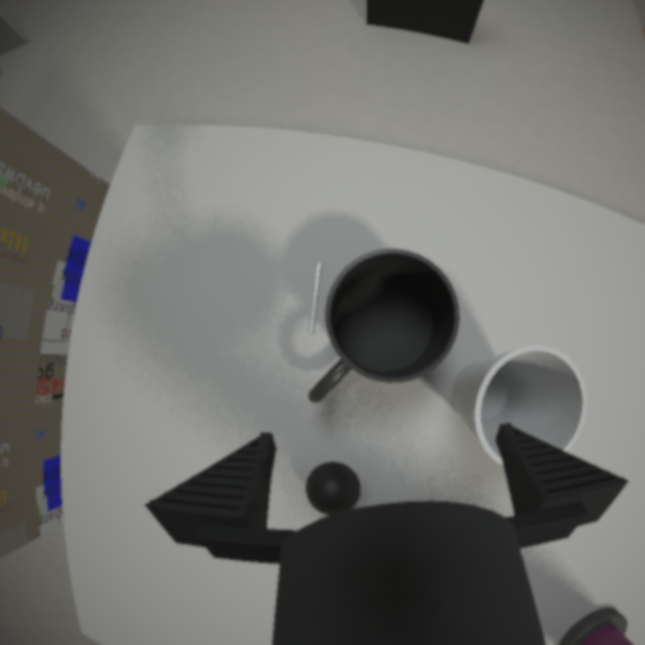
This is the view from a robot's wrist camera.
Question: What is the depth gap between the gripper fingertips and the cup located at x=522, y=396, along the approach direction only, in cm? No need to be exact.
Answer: 10cm more.

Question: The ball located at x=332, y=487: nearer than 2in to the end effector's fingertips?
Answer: Nope.

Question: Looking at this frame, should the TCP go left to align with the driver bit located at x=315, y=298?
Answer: Yep.

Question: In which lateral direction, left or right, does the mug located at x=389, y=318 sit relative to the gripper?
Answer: right

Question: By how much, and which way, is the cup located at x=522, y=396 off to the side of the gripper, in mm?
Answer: Looks like 114mm to the right.

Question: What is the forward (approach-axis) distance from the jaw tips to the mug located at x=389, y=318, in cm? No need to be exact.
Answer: Around 15cm to go.

